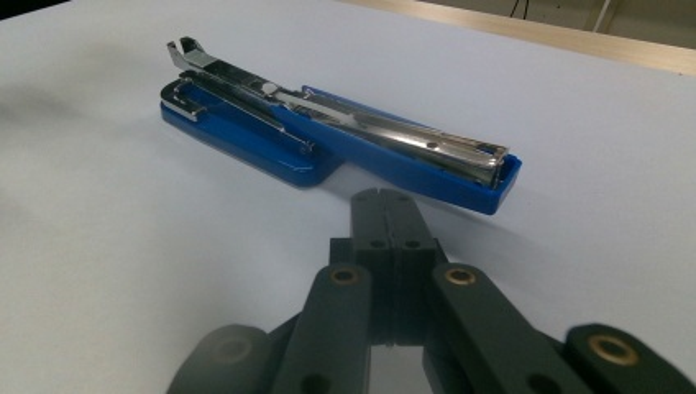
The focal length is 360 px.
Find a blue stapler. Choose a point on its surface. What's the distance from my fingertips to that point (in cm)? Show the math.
Where the fingertips would meet: pixel (375, 217), depth ~ 11.2 cm
Blue stapler: pixel (296, 132), depth ~ 17.4 cm
Ahead = object depth - fingertip depth = 17.4 - 11.2 = 6.2 cm
Right of the fingertips ~ -3.4 cm
Down from the fingertips ~ -3.8 cm
Distance = sqrt(ahead**2 + right**2 + down**2) = sqrt(6.2**2 + (-3.4)**2 + (-3.8)**2) = 8.0 cm
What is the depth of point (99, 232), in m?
0.166
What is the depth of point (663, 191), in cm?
16.2
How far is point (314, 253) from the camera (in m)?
0.151
